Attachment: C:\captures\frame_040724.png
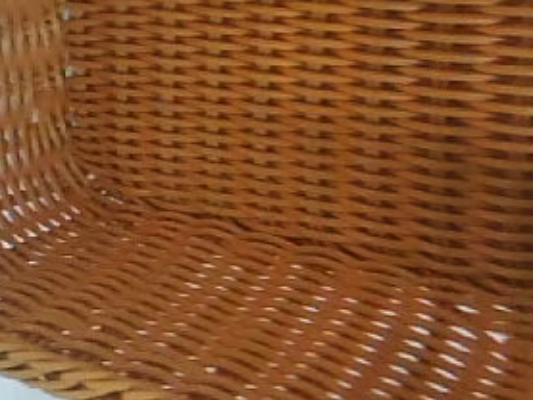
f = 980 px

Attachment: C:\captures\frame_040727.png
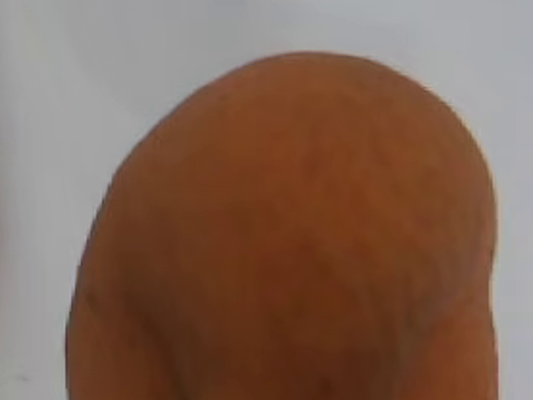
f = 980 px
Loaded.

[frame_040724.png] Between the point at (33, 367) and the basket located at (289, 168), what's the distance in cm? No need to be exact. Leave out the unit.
10
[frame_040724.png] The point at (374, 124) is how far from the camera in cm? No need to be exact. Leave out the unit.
30
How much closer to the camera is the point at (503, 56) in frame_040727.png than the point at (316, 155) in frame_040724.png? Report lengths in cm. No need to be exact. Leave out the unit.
5
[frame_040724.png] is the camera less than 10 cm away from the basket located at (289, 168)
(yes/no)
no
